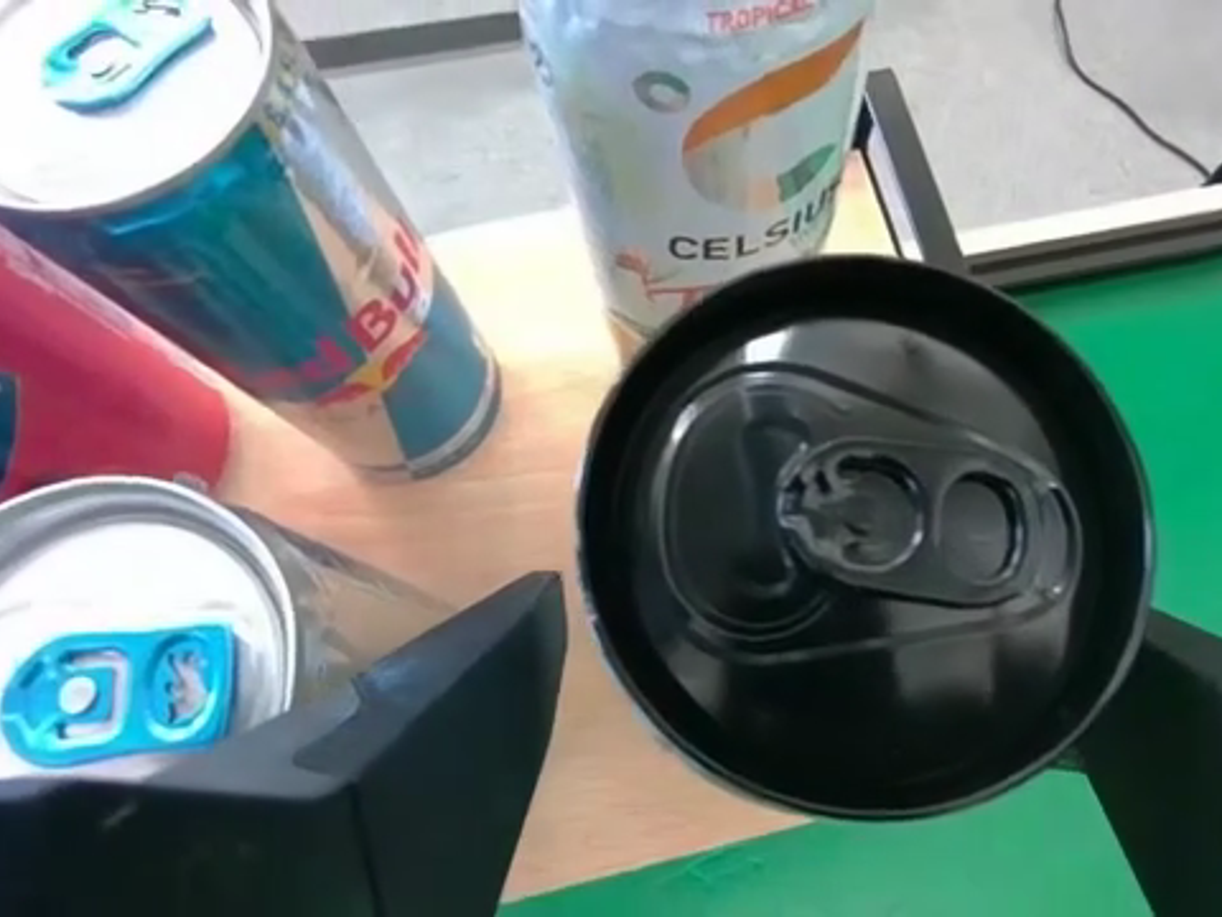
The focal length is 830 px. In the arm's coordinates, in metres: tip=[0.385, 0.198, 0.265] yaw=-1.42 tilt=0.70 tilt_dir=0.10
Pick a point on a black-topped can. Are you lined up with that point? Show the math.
Black-topped can: pixel (864, 520)
Where the gripper would land if it went straight down: (806, 610)
Error right in the image ≈ 0.003 m
Error up in the image ≈ 0.005 m
Image right, in the arm's axes = (cos(yaw), sin(yaw)) = (cos(-1.42), sin(-1.42)) = (0.150, -0.989)
Image up, in the arm's axes = (-sin(yaw), cos(yaw)) = (0.989, 0.150)
Move = error right × image right + error up × image up = 0.003 × (0.150, -0.989) + 0.005 × (0.989, 0.150) = (0.005, -0.002) m
Target = tip + move = (0.385, 0.198) + (0.005, -0.002) = (0.390, 0.196) m
Distance to move = √(0.005² + (-0.002)²) = 0.005 m
Lined up (within 0.02 m)? 0.005 < 0.02, so yes
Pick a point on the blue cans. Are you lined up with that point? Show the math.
Blue cans: pixel (217, 207)
Where the gripper would land if it went straight down: (806, 610)
Error right in the image ≈ -0.087 m
Error up in the image ≈ 0.058 m
Image right, in the arm's axes = (cos(yaw), sin(yaw)) = (cos(-1.42), sin(-1.42)) = (0.150, -0.989)
Image up, in the arm's axes = (-sin(yaw), cos(yaw)) = (0.989, 0.150)
Move = error right × image right + error up × image up = -0.087 × (0.150, -0.989) + 0.058 × (0.989, 0.150) = (0.044, 0.095) m
Target = tip + move = (0.385, 0.198) + (0.044, 0.095) = (0.429, 0.293) m
Distance to move = √(0.044² + 0.095²) = 0.105 m
Lined up (within 0.02 m)? 0.105 ≥ 0.02, so no
